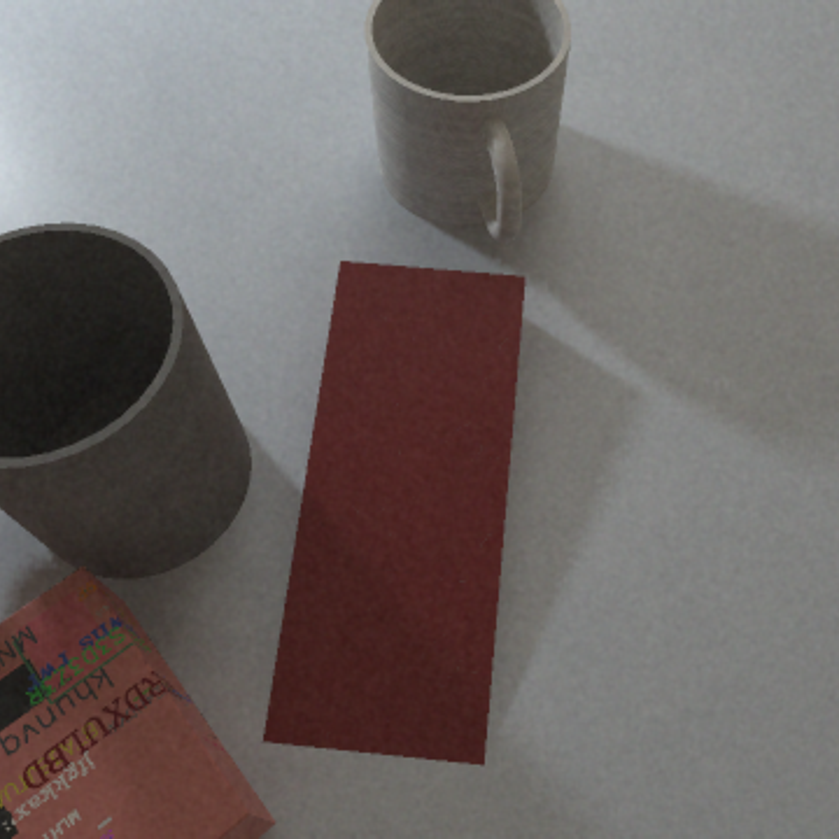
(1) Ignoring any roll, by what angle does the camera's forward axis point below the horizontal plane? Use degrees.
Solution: ~62 deg.
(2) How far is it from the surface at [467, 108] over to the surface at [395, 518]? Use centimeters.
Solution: ~16.5cm.
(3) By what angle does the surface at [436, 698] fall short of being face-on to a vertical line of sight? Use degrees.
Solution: ~9 deg.
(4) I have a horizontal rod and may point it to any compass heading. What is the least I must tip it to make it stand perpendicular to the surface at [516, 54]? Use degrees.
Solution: ~0 deg.
